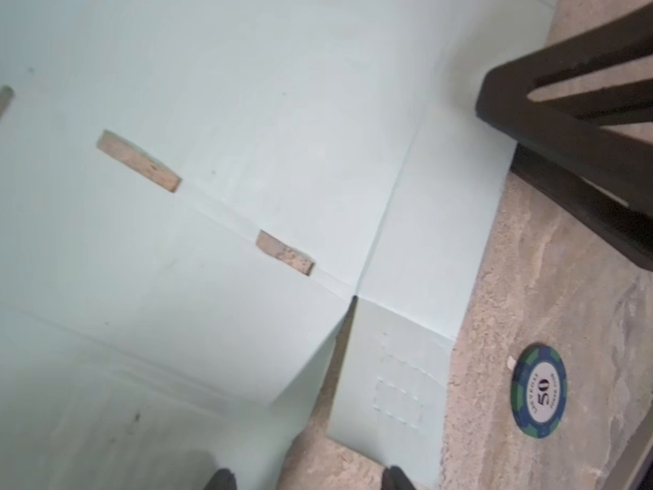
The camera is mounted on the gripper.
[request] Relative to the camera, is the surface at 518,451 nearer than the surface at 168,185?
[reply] no
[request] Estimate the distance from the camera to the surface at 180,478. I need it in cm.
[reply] 8.7 centimeters
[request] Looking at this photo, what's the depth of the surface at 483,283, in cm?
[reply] 15.7 centimeters
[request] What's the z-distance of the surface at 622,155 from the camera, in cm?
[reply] 10.4 centimeters
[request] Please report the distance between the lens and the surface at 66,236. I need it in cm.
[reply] 8.0 centimeters
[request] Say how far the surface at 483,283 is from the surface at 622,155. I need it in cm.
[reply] 6.7 centimeters
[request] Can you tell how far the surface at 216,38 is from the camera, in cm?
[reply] 10.1 centimeters
